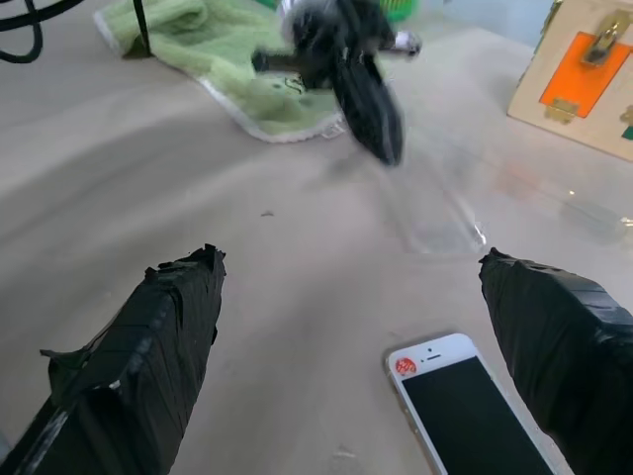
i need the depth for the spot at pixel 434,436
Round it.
~7 inches.
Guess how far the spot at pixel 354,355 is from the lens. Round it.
~8 inches.
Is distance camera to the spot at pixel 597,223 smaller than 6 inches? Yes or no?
No.
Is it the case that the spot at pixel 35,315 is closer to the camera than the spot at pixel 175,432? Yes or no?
No.
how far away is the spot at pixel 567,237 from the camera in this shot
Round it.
~11 inches.
